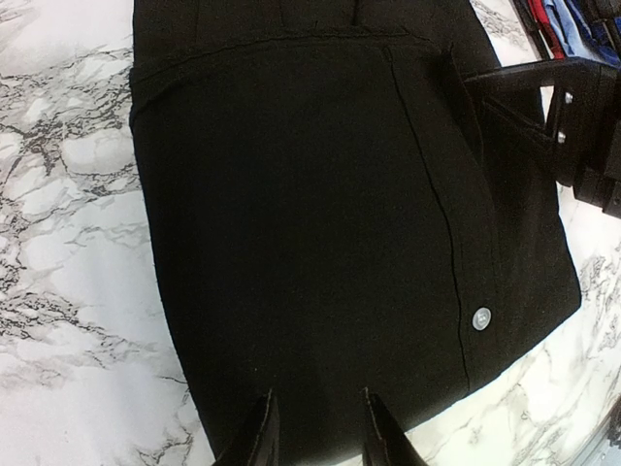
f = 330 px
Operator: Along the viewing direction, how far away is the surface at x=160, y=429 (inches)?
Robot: That's 4.9 inches.
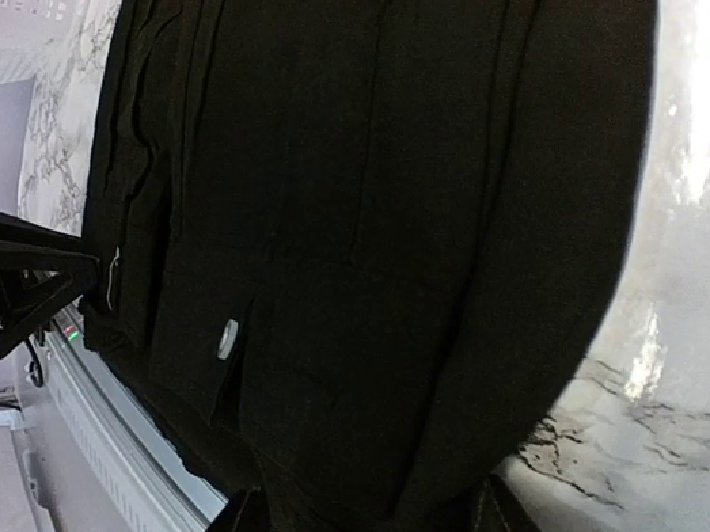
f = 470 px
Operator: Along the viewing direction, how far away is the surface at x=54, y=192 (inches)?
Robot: That's 13.8 inches.
